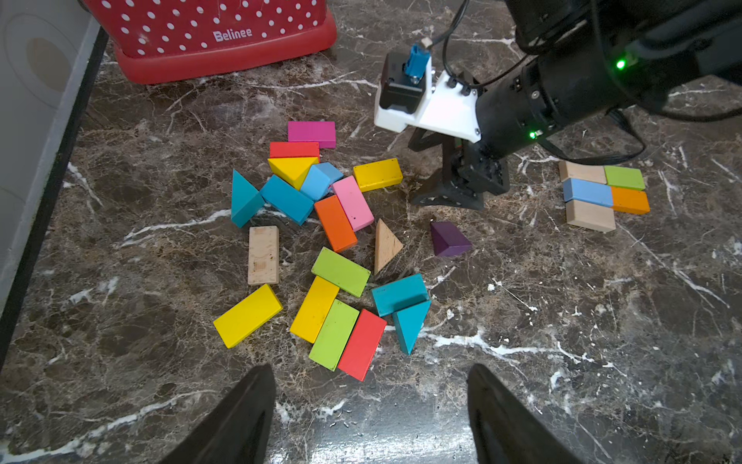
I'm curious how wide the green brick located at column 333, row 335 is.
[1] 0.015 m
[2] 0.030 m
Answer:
2
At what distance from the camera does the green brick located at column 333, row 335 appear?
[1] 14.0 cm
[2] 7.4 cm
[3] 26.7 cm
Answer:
3
